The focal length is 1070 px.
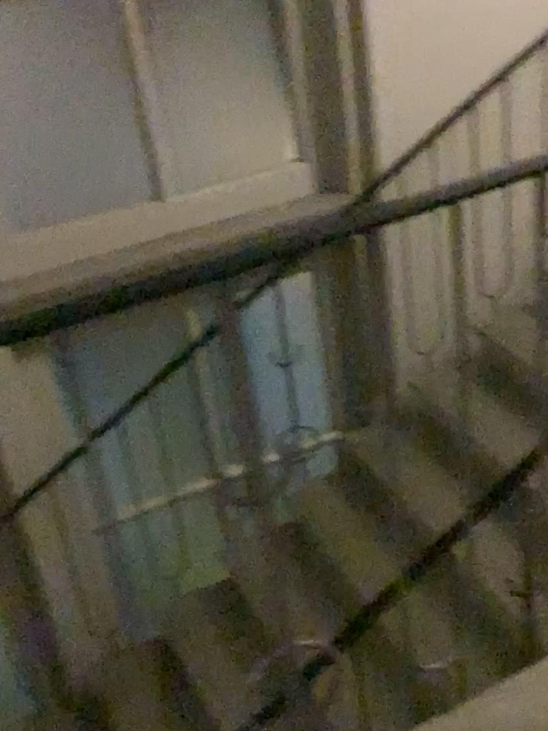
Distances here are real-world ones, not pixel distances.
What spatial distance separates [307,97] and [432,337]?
1123mm

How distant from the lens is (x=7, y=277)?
158 inches

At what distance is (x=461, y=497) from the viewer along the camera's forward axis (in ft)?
12.6

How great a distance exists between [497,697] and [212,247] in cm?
255

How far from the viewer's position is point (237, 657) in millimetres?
4007

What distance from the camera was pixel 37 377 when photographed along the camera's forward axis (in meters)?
4.22

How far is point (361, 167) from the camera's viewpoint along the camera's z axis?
4.30 meters

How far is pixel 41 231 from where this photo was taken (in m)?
4.04

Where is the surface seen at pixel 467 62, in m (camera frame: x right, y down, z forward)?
(0.78, -1.22, 4.37)

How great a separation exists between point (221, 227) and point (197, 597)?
4.87 feet

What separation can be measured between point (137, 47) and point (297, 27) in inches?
24.7

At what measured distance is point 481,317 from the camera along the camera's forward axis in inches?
174

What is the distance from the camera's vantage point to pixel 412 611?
2.67 m

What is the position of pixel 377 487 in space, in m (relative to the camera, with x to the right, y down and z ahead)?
(0.40, 0.47, 4.12)

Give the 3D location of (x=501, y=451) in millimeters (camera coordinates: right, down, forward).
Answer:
(842, 320, 3911)

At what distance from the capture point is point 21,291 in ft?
13.1
